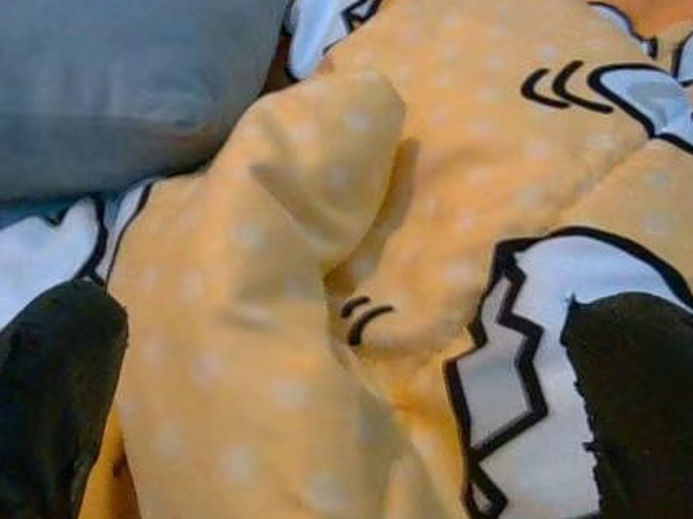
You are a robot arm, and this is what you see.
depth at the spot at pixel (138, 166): 11.7 inches
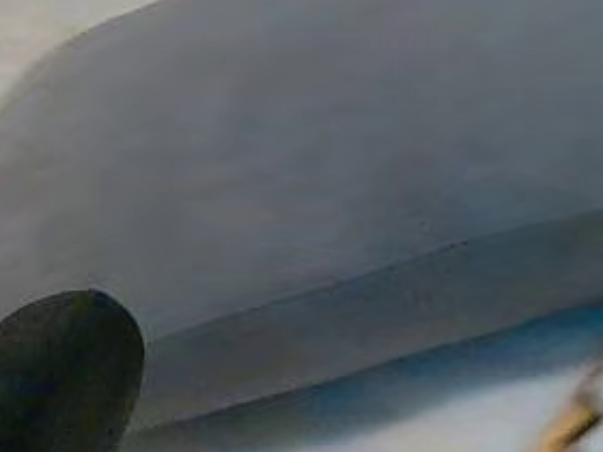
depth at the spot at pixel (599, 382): 12.4 inches
